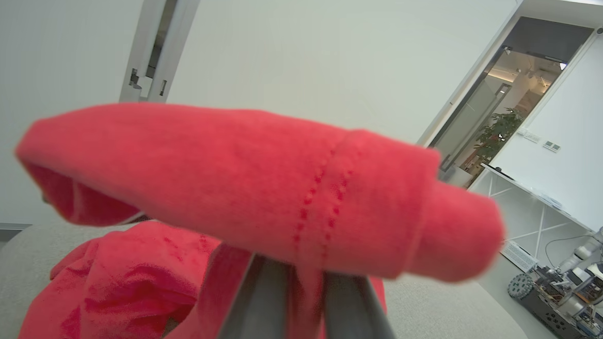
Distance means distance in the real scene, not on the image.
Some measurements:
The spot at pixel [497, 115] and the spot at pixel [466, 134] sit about 0.5 m from each other.
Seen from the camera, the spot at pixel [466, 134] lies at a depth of 3.9 m.
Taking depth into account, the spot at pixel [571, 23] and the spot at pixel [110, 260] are 4.8 m apart.
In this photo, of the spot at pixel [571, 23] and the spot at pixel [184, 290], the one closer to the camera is the spot at pixel [184, 290].
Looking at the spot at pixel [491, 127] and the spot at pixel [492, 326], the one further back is the spot at pixel [491, 127].
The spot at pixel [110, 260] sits 0.2 m from the camera.
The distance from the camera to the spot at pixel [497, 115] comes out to 3.7 m.
